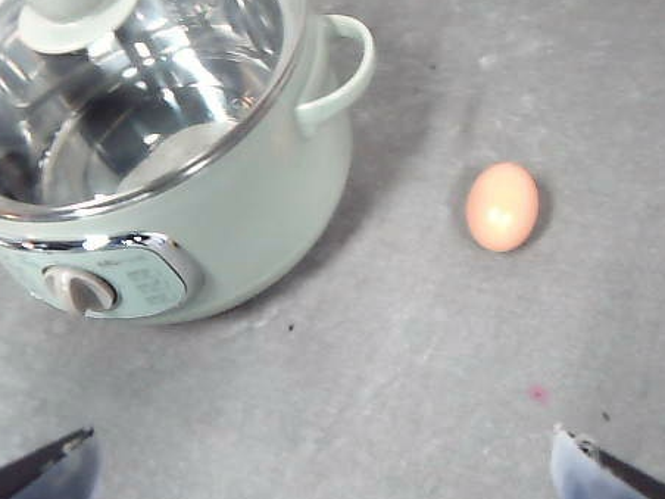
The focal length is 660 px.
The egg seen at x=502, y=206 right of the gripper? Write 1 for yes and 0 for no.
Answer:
1
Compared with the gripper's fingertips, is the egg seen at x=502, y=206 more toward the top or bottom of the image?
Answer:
top
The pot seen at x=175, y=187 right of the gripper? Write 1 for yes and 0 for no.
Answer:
0
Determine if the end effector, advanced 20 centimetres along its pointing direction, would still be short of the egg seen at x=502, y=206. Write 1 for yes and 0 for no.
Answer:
1
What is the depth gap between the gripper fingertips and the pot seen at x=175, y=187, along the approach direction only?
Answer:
~8.4 inches
